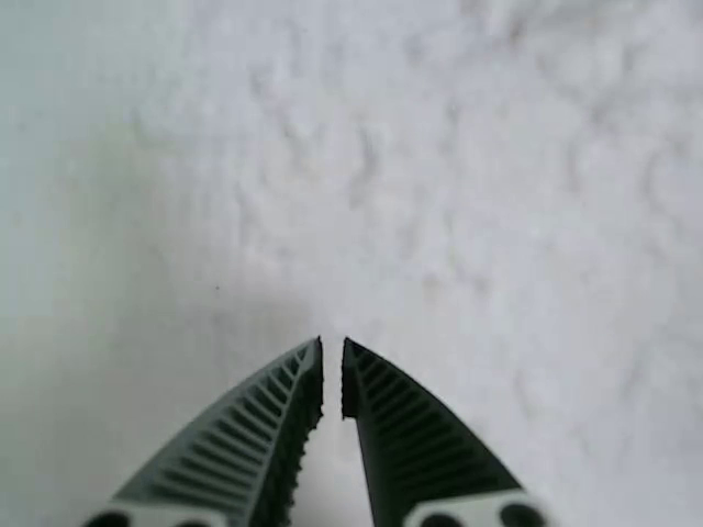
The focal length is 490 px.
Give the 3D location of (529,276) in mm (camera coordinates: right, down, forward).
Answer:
(57, 4, 159)

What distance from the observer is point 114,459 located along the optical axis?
181 mm

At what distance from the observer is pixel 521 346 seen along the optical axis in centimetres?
15.7

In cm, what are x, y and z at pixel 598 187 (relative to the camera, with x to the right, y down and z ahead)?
(7.8, -2.4, 15.8)

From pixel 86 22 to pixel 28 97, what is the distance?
0.039 m

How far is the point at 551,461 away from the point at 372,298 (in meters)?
0.074

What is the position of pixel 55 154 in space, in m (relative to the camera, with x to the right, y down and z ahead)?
(-0.120, -0.044, 0.201)

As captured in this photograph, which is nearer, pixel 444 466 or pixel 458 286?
pixel 444 466

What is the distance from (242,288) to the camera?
0.178 m

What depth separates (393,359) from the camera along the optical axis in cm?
16.6

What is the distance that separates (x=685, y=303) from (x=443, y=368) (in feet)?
0.246

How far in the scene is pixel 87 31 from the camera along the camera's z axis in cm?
20.4

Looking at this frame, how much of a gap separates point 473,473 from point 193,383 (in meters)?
0.121

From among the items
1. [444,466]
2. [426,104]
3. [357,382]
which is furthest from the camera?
[426,104]

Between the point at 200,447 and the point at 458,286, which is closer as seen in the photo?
the point at 200,447

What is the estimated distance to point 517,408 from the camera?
15.6 centimetres

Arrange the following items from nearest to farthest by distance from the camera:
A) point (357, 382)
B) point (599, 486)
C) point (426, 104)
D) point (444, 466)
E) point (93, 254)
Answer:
point (444, 466) → point (357, 382) → point (599, 486) → point (426, 104) → point (93, 254)

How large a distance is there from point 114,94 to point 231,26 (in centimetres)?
5.4

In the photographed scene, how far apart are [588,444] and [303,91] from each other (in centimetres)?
15.1

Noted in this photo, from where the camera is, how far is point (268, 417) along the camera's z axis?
9.8 cm

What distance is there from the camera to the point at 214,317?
179 millimetres

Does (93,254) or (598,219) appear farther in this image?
(93,254)

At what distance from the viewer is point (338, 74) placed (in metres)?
0.180
